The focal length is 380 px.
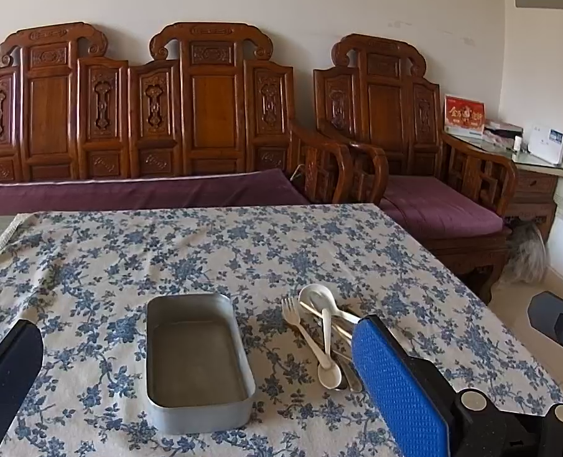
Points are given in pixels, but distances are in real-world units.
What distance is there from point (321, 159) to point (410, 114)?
0.769m

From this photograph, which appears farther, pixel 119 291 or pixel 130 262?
pixel 130 262

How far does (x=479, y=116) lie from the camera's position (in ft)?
6.071

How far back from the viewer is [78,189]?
1318 mm

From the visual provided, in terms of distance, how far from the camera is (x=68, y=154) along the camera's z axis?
1399 mm

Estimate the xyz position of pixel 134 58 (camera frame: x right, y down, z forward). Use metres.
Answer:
(-0.604, -0.736, 1.439)

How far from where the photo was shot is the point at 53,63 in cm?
129.4

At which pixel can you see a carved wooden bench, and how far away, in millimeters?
(99, 139), 1426 millimeters

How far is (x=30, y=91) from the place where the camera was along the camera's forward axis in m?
1.296

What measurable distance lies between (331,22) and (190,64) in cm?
69.4

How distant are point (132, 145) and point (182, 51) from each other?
1.498 feet

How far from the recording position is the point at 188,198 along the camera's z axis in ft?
4.308

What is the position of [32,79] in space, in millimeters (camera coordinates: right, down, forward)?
(-1032, -643, 1286)

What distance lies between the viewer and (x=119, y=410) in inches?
15.72

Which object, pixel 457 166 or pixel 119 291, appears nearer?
pixel 119 291

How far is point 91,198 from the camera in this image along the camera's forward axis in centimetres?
125.0

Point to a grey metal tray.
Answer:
(198, 363)

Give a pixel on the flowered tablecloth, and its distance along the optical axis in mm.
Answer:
[136,263], 702 mm

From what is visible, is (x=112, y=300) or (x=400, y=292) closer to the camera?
(x=112, y=300)

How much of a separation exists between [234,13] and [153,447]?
162.7 cm
